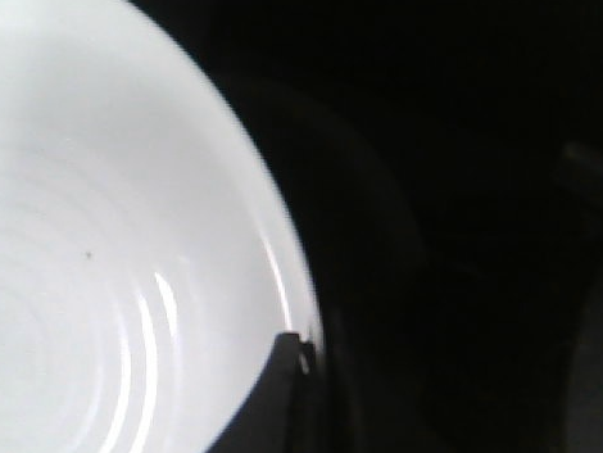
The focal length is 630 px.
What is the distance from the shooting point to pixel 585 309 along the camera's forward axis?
14.8 centimetres

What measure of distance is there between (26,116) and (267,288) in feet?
0.24

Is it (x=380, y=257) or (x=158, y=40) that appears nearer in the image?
(x=158, y=40)

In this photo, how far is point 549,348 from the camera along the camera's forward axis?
15.8 centimetres

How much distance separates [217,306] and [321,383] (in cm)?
4.4

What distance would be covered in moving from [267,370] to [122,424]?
67 millimetres

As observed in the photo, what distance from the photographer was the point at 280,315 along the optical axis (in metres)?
0.12

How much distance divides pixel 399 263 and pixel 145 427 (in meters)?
0.07

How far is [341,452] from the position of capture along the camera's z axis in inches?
3.04

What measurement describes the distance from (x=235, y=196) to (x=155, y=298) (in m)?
0.03

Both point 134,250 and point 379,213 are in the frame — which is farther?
point 379,213

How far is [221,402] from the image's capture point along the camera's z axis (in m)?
0.13

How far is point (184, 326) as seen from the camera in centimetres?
13.9

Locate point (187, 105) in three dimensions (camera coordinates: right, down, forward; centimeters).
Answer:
(-2.3, -2.5, 12.9)

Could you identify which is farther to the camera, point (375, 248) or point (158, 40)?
point (375, 248)

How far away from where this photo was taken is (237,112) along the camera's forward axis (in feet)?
0.56

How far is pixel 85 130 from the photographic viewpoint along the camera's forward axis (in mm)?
143

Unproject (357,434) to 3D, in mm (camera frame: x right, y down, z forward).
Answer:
(7, 24, 75)

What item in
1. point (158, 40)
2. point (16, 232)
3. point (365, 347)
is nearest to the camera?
point (365, 347)

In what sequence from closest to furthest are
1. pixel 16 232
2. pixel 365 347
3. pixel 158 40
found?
pixel 365 347 < pixel 158 40 < pixel 16 232

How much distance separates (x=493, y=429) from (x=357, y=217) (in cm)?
6.4

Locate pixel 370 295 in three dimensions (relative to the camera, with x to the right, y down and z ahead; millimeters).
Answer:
(19, 19, 173)

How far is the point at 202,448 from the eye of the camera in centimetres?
13.3
